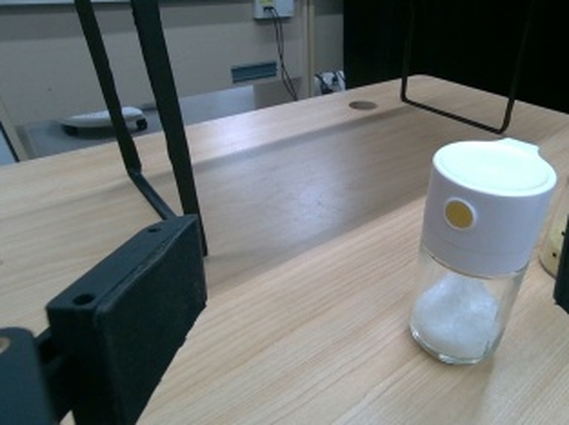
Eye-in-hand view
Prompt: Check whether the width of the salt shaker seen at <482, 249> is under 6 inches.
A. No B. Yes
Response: B

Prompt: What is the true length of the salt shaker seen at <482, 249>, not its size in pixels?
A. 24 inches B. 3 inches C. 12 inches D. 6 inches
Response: D

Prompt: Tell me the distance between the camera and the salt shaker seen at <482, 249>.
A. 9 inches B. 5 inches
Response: A

